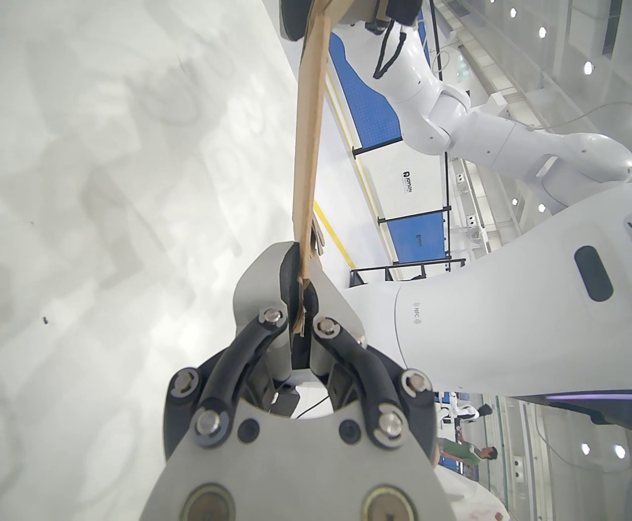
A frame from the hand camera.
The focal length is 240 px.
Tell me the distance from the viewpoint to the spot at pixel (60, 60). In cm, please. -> Approx. 15.4 centimetres
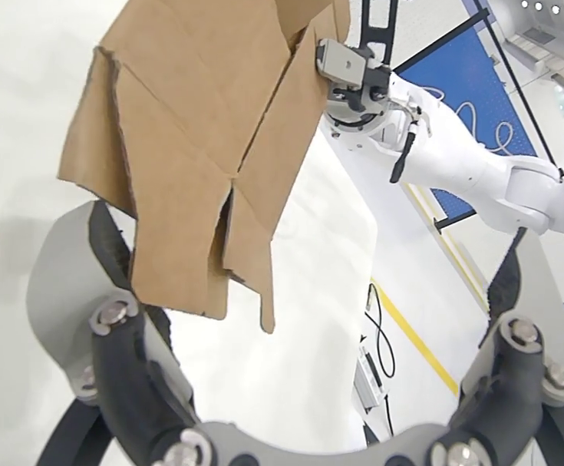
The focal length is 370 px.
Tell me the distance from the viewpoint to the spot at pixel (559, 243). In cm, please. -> Approx. 309.3 centimetres
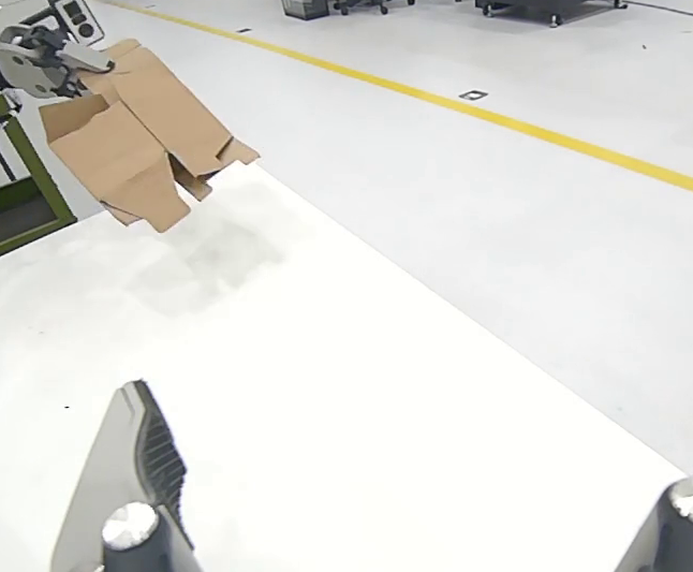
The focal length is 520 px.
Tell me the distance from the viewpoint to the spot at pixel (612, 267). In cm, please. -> Approx. 140.6 centimetres
